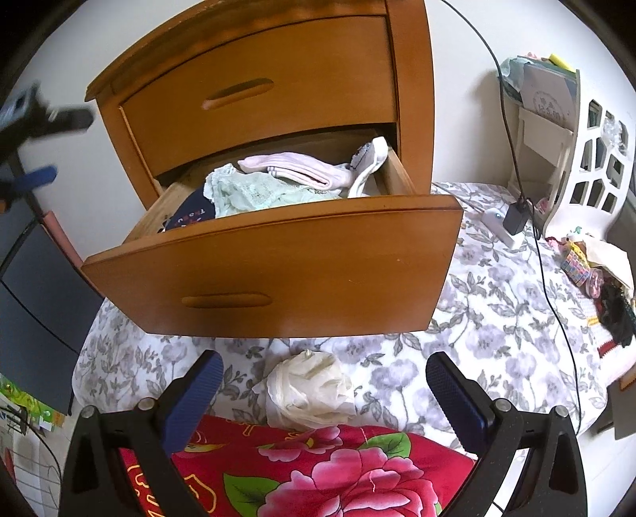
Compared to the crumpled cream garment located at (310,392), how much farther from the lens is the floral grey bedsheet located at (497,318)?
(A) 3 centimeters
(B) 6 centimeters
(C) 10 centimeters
(B)
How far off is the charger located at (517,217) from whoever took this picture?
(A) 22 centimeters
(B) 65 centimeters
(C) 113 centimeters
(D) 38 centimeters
(D)
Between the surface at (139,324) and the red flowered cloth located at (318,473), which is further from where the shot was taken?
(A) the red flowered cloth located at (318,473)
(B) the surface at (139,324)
(B)
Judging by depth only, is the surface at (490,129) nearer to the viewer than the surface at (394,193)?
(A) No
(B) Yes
(A)
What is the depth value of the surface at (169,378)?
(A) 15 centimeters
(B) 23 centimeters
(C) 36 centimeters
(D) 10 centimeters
(C)
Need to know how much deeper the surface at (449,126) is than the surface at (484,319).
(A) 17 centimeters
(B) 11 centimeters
(A)
